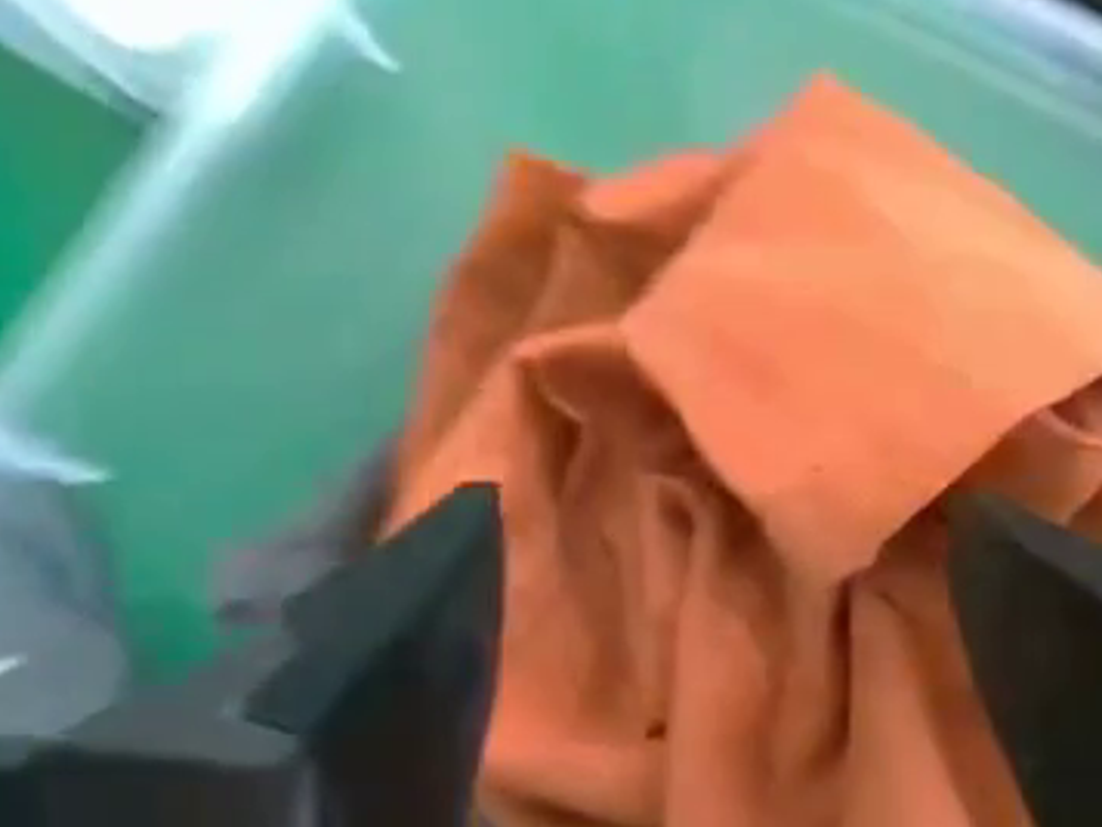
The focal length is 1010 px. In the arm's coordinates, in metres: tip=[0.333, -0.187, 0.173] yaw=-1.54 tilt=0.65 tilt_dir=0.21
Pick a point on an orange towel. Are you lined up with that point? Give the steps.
Orange towel: pixel (875, 458)
Spot straight below the gripper: (750, 562)
Offset right in the image ≈ 0.017 m
Offset up in the image ≈ 0.010 m
Image right, in the arm's axes = (cos(yaw), sin(yaw)) = (cos(-1.54), sin(-1.54)) = (0.031, -1.000)
Image up, in the arm's axes = (-sin(yaw), cos(yaw)) = (1.000, 0.031)
Move = offset right × image right + offset up × image up = 0.017 × (0.031, -1.000) + 0.010 × (1.000, 0.031) = (0.011, -0.017) m
New position = tip + move = (0.333, -0.187) + (0.011, -0.017) = (0.344, -0.204) m
Distance to move = √(0.011² + (-0.017)²) = 0.02025 m
Lined up (within 0.02 m)? 0.02025 ≥ 0.02, so no
